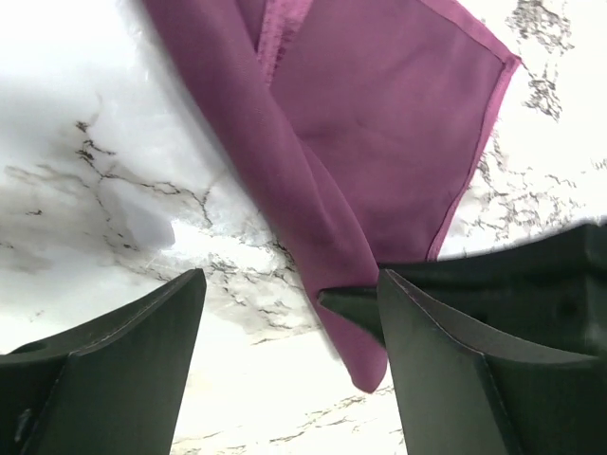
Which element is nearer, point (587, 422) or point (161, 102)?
point (587, 422)

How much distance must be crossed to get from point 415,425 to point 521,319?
0.063 meters

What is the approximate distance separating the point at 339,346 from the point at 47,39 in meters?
0.199

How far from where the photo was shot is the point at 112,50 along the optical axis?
125mm

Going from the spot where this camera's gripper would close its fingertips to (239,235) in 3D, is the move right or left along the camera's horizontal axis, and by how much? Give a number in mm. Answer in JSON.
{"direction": "left", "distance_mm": 26}

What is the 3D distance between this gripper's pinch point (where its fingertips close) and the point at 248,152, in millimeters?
56

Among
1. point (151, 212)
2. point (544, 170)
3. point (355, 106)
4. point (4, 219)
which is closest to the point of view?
point (4, 219)

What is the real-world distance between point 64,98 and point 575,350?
0.608 ft

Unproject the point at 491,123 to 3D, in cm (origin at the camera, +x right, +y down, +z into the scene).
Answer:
(12.8, -7.5, 25.4)

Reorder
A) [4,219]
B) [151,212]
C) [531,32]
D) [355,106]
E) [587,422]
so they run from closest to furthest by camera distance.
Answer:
[587,422] → [4,219] → [151,212] → [355,106] → [531,32]

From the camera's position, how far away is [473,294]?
156mm

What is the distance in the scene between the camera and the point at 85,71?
12.3cm

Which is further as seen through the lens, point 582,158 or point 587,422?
point 582,158

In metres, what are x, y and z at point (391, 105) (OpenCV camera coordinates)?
(0.046, -0.068, 0.200)

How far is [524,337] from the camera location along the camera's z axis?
13.1 cm

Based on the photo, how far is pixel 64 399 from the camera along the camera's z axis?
0.212ft

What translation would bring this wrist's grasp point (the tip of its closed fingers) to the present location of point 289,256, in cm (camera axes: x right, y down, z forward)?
(-0.2, -0.6, 5.3)

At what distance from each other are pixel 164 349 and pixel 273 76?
11.6 cm

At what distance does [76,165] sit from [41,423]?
3.87 inches

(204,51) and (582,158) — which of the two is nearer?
(204,51)

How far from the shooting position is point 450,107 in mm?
225

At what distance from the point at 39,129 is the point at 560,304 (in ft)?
0.612

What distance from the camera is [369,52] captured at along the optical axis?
17.9cm

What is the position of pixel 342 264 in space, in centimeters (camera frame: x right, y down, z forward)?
(1.9, 1.7, 18.8)

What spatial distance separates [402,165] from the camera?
222 millimetres

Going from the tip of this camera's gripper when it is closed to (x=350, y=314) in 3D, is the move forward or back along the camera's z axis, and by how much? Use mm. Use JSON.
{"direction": "forward", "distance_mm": 48}

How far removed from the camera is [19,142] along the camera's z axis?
4.75 inches
